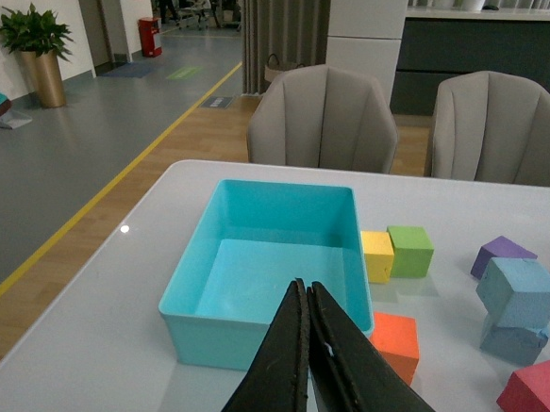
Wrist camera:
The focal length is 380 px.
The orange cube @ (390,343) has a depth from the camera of 17.1 in.
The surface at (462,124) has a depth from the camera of 41.5 in.
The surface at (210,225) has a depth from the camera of 24.4 in.
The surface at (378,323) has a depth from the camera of 18.0 in.
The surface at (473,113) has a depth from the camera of 41.2 in.
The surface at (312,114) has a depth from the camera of 41.8 in.
